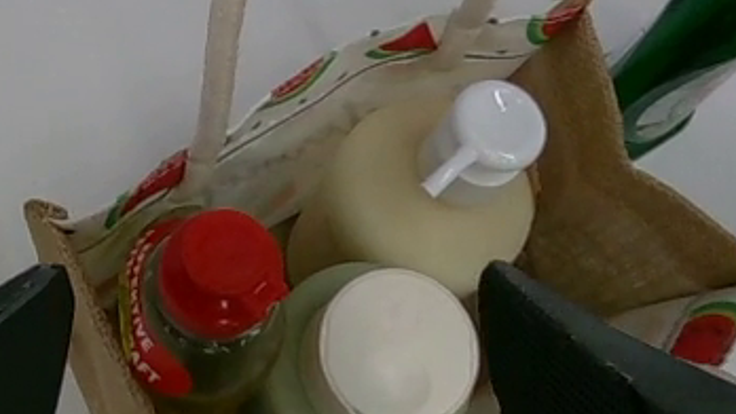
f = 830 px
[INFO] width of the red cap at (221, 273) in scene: 3.1 centimetres
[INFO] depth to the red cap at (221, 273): 18.7 centimetres
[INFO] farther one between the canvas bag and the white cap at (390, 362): The canvas bag
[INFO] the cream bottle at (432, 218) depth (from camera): 28.5 centimetres
